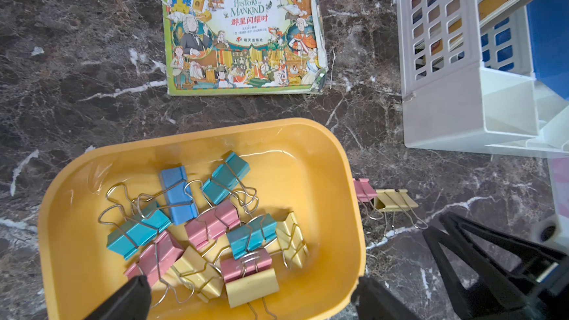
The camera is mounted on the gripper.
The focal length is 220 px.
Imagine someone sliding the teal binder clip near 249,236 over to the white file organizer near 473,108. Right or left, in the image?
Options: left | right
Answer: right
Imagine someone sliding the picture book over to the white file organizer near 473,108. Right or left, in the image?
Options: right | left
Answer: right
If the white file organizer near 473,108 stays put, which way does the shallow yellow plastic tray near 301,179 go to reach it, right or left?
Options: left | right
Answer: right
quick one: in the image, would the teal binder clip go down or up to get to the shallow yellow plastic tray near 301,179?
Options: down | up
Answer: up
